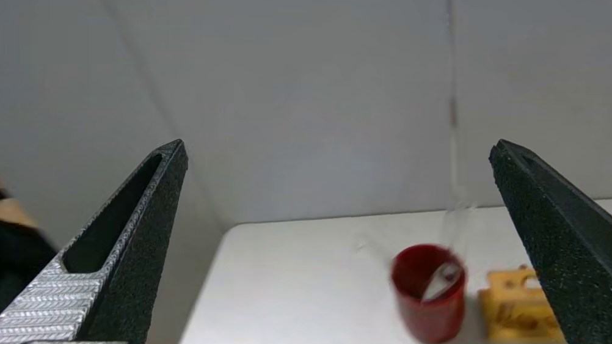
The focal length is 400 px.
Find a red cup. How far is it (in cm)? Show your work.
Pixel: (432, 317)
Edge pixels: (428, 244), (428, 343)
Apparent size = 343 - 244 = 99 px
Actual size: about 11.1 cm
Distance = focal length * actual size / apparent size = 400 * 11.1 / 99 = 44.8 cm
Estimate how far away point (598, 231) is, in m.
0.082
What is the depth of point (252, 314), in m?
0.556
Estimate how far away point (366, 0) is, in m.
0.437
